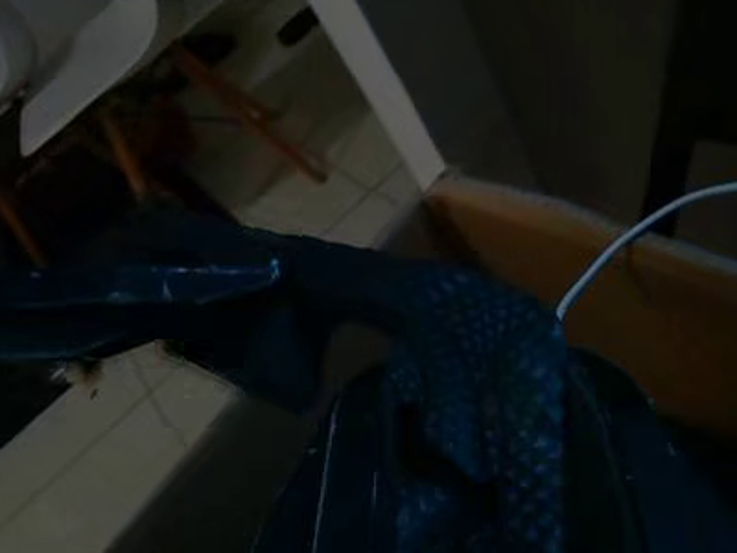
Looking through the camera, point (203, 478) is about 36.0 cm away.
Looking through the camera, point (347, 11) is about 72.7 cm away.
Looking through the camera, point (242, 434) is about 36.6 cm away.
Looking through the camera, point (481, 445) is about 8.2 cm away.
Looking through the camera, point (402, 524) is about 8.0 cm away.
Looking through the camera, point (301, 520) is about 7.6 cm away.
